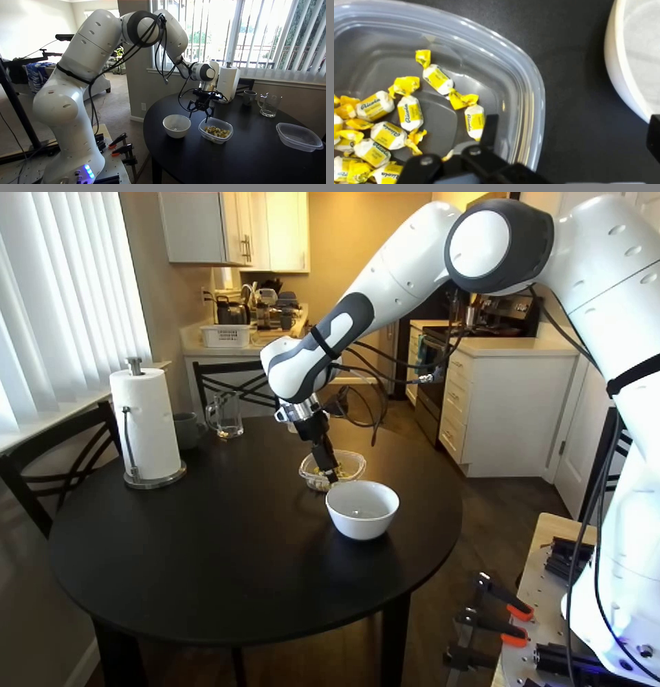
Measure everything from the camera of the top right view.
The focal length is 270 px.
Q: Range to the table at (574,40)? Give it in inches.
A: About 9.6 inches.
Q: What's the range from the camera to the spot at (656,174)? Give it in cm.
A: It's about 23.1 centimetres away.
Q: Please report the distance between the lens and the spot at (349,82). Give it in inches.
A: That's 9.1 inches.
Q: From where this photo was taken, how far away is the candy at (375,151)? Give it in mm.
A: It's about 218 millimetres away.
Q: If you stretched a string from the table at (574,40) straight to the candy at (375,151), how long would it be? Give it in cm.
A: Roughly 18.8 centimetres in a straight line.
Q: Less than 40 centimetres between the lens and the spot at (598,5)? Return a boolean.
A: true
